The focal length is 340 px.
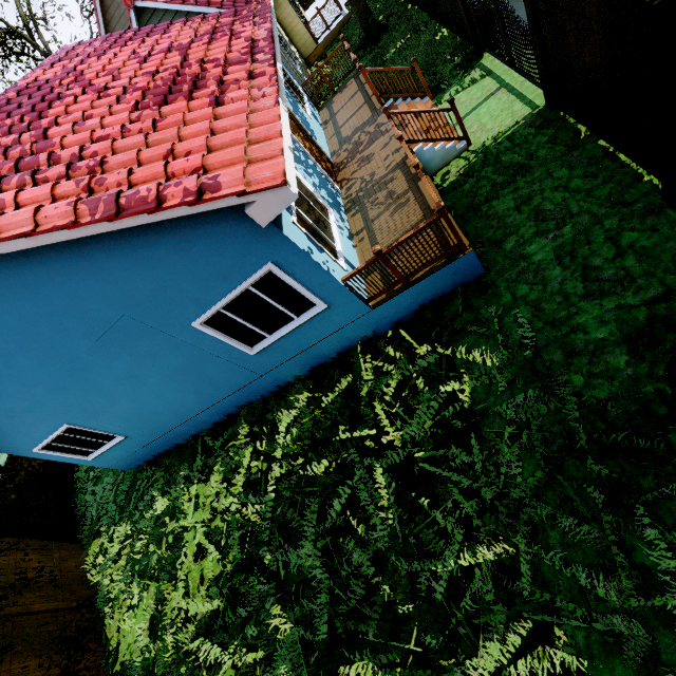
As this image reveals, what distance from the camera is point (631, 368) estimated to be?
13.9 ft

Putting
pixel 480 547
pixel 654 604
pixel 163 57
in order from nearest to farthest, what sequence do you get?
1. pixel 654 604
2. pixel 480 547
3. pixel 163 57

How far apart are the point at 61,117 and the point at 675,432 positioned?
33.6ft

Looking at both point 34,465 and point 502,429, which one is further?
point 34,465

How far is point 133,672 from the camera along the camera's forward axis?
7.09m

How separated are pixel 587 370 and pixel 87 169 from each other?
7.32 meters

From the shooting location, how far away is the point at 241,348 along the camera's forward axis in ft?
21.9

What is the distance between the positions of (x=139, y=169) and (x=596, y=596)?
23.9ft

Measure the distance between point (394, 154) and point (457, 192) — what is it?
6.19 ft

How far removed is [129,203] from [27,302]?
2732 mm

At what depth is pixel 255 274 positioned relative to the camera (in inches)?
207

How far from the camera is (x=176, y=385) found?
745 centimetres

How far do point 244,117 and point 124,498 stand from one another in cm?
1131

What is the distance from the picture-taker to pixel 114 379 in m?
6.98

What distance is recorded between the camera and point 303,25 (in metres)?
16.5

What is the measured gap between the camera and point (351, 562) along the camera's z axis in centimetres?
552

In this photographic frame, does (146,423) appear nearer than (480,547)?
No

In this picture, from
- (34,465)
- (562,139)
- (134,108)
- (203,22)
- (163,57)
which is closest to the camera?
(134,108)

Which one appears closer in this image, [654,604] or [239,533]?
[654,604]

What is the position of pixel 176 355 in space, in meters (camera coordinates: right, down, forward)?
(-3.16, 0.34, 6.63)

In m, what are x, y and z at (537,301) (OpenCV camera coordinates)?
(3.13, -0.57, 5.31)

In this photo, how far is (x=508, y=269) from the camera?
230 inches

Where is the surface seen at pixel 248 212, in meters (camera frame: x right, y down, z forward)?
(-1.10, -1.54, 4.15)
